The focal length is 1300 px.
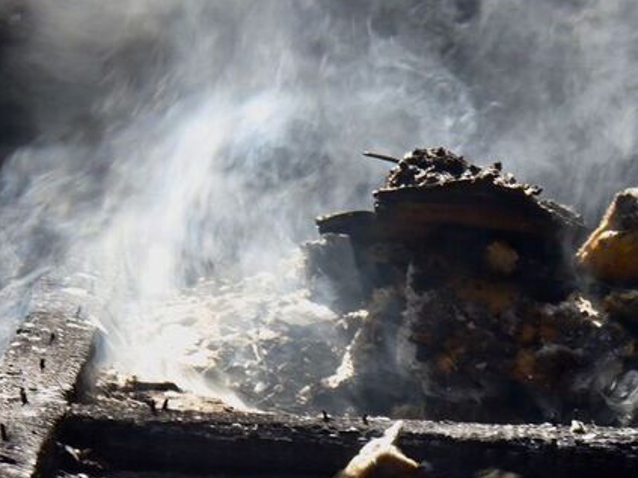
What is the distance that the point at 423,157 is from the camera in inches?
178

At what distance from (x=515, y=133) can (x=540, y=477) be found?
4.23m

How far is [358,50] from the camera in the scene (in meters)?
7.55

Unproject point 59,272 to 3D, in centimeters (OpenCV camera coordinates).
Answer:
(-110, 14, 557)

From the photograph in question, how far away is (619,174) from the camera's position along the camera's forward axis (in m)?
7.20

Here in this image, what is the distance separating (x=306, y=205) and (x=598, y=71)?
1885mm

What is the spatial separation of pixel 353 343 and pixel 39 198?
2964 millimetres

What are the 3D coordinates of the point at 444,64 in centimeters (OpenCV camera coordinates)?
(72, -101, 746)

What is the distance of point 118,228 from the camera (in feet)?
21.3

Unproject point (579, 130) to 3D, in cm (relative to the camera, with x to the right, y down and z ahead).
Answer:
(146, -61, 725)

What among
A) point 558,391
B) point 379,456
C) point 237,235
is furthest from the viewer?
point 237,235

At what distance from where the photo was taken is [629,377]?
4.14 meters

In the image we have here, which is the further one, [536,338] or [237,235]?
[237,235]

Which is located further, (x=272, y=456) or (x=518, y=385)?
(x=518, y=385)

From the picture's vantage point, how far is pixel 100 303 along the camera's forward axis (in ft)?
15.0

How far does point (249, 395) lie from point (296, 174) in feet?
8.17

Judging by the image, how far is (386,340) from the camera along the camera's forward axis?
4506 mm

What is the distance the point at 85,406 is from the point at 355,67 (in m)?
4.46

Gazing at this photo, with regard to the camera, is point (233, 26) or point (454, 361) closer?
point (454, 361)

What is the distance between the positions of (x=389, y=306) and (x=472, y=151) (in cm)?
273

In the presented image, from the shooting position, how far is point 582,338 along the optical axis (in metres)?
4.23

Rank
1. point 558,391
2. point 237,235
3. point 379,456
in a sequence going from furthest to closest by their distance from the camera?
point 237,235 > point 558,391 > point 379,456

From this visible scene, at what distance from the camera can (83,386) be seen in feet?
11.5
